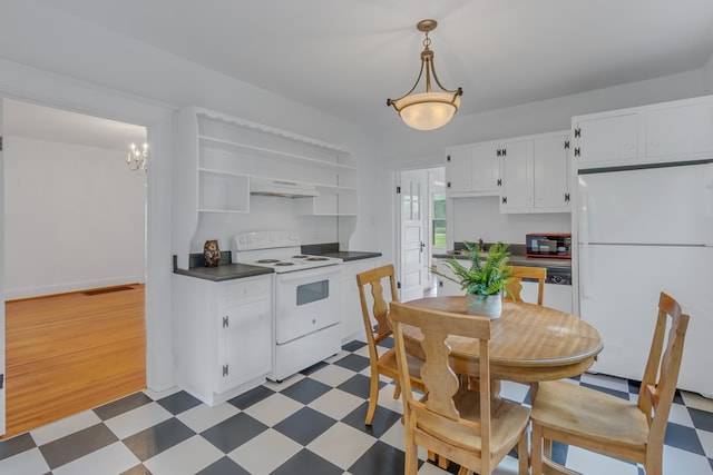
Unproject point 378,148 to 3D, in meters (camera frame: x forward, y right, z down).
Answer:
(4.88, 0.30, -1.24)

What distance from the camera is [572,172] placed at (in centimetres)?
299

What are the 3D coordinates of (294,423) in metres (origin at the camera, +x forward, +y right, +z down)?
(2.24, -0.39, 1.18)

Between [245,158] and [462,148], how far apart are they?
2306 mm

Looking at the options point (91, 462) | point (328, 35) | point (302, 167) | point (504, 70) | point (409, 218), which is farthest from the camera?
point (409, 218)

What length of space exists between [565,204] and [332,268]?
2288mm

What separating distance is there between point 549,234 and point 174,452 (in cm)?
350

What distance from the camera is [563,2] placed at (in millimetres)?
2031

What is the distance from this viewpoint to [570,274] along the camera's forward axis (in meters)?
3.02

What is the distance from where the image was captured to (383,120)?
14.3 ft

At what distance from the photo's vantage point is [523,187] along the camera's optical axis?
354 centimetres

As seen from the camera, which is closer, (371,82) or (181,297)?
(181,297)

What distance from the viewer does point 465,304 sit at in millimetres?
2172

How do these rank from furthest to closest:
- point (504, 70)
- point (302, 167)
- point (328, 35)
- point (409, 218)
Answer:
1. point (409, 218)
2. point (302, 167)
3. point (504, 70)
4. point (328, 35)

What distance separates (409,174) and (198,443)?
405 centimetres

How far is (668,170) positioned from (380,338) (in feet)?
8.02

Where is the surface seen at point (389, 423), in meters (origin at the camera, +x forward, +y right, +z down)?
(2.21, 0.21, 1.17)

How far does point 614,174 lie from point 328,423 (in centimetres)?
283

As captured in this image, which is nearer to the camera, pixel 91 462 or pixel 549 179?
pixel 91 462

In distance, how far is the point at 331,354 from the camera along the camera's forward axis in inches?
129

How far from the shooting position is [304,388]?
8.86 ft

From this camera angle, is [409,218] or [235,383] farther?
[409,218]

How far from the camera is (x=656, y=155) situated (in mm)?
2656
